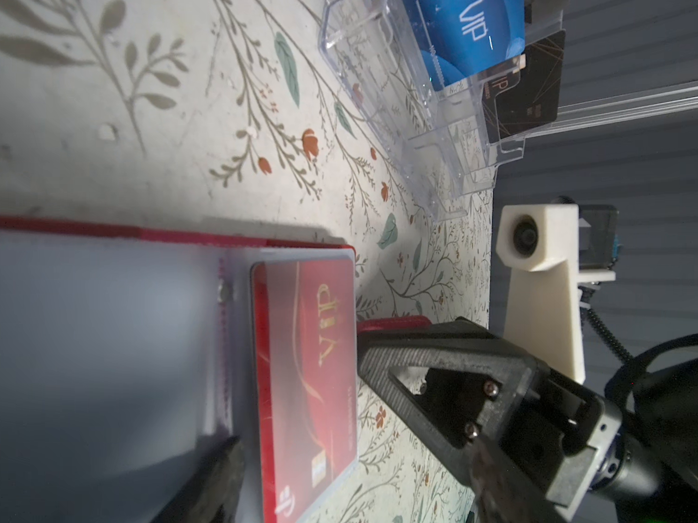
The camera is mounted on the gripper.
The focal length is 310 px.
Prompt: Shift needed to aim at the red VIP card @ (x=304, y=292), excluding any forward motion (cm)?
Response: You'd go 1.7 centimetres to the left and 3.6 centimetres up.

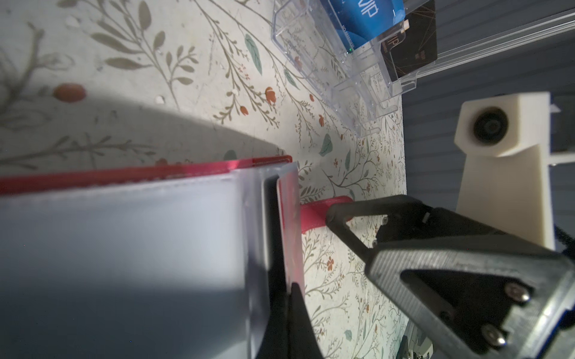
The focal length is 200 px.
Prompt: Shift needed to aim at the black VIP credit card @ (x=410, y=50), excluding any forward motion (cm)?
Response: You'd go 14.0 centimetres to the right and 10.8 centimetres up.

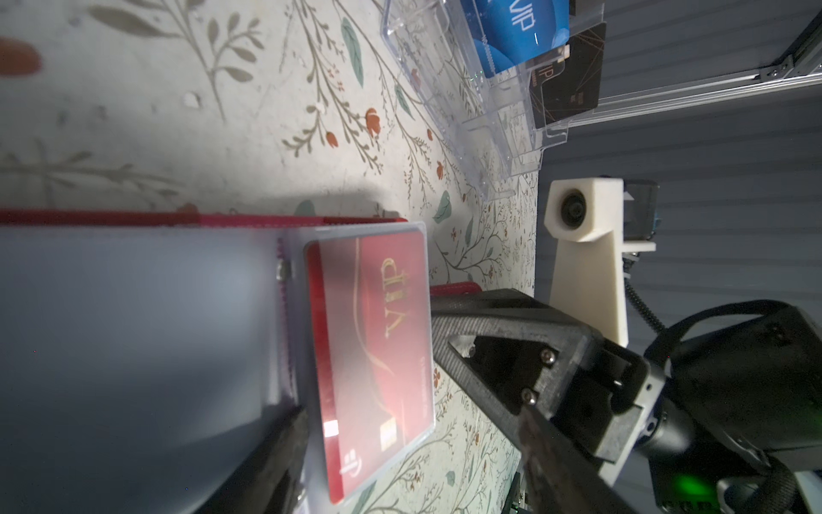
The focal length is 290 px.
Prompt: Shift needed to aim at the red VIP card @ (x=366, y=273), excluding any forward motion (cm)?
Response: You'd go 1.6 centimetres to the left and 3.5 centimetres up.

